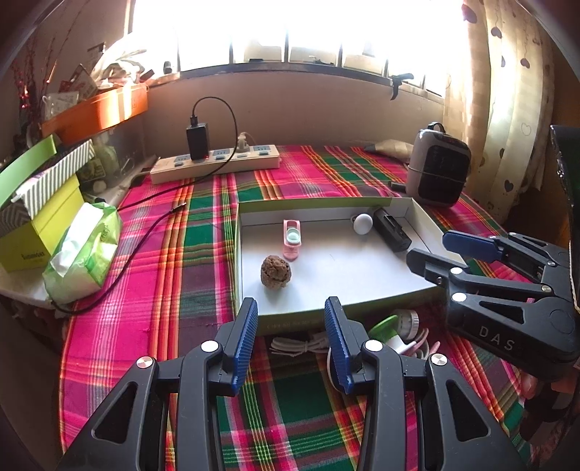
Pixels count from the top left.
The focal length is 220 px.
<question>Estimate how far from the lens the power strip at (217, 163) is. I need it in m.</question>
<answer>0.367 metres, roughly.</answer>
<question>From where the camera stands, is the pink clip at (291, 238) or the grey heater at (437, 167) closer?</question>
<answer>The closer one is the pink clip.</answer>
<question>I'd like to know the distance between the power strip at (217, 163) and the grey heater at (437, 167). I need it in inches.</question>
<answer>That's roughly 14.8 inches.</answer>
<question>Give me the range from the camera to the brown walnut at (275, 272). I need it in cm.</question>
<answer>That's 18.6 centimetres.</answer>
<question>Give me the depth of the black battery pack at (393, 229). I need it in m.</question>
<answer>Maybe 0.247 metres.</answer>
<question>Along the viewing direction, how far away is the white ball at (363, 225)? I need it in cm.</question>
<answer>Its depth is about 25.7 centimetres.</answer>
